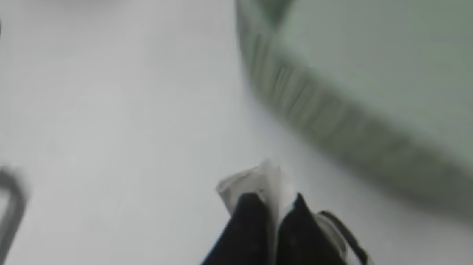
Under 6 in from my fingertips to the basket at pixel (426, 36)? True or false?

False.

